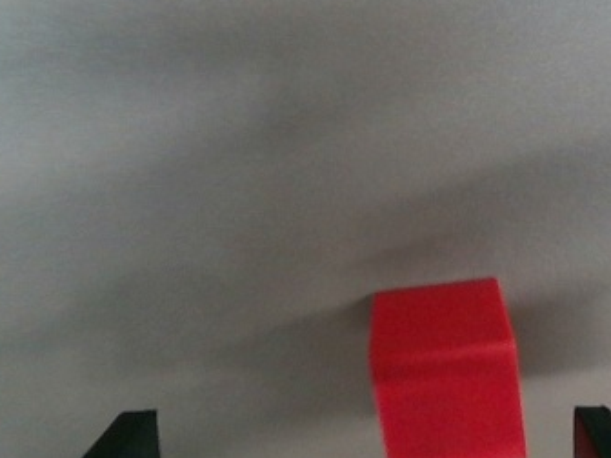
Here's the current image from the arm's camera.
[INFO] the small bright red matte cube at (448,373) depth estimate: 16.7 cm
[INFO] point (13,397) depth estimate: 22.7 cm
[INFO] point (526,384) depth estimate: 20.4 cm
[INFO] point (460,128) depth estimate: 17.8 cm
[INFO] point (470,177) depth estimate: 18.2 cm
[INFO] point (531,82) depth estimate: 17.0 cm
